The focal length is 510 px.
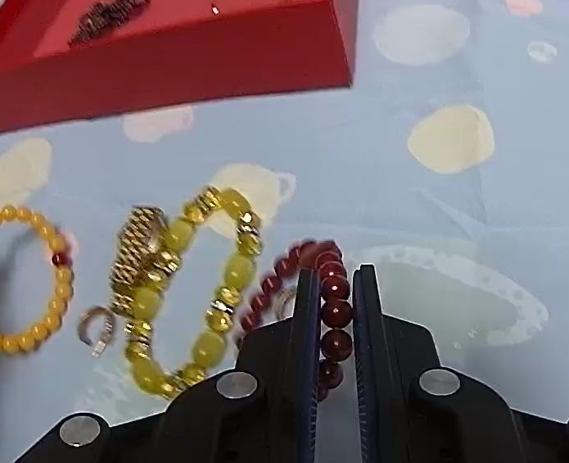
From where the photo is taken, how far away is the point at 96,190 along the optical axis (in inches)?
9.27

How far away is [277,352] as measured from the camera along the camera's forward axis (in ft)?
0.300

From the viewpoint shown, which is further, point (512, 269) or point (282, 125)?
point (282, 125)

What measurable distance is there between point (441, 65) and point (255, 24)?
0.280 feet

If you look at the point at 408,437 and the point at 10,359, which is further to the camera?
the point at 10,359

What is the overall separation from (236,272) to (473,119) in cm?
11.2

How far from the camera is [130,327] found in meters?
0.190

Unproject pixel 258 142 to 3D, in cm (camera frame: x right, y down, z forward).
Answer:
(-1.2, -3.8, 21.9)

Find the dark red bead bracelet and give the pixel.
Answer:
[333, 307]

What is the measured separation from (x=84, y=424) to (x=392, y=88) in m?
0.186

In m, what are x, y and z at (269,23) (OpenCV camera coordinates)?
(-0.007, -0.083, 0.192)

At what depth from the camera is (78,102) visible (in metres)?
0.251

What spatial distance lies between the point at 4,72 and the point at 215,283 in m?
0.167

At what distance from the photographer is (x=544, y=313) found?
149mm

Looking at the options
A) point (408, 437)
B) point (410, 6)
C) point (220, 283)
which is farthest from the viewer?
point (410, 6)

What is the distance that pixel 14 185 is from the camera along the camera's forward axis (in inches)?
10.13

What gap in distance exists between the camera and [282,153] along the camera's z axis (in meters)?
0.212

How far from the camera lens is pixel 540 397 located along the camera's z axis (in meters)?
0.137
